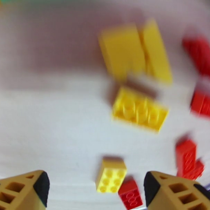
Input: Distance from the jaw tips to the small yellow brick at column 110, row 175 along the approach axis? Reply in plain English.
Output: Roughly 0.055 meters.
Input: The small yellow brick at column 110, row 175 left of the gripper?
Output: no
